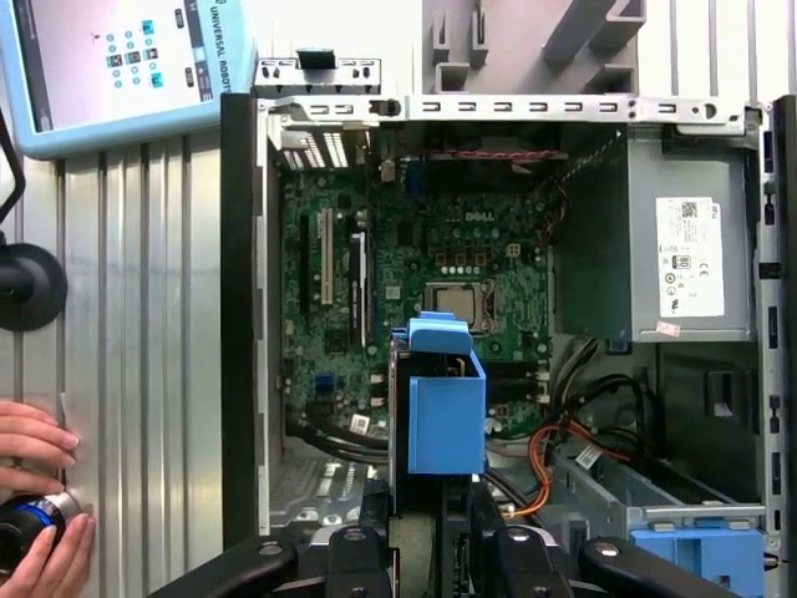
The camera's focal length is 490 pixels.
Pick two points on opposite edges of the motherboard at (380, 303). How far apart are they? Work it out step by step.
True size: about 24.4 cm
Endpoints: (283, 303), (548, 303)
Size in the image = 548 - 283 = 265 px
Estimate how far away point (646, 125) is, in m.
0.310
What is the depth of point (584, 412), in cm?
46.3
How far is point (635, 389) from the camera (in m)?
0.460
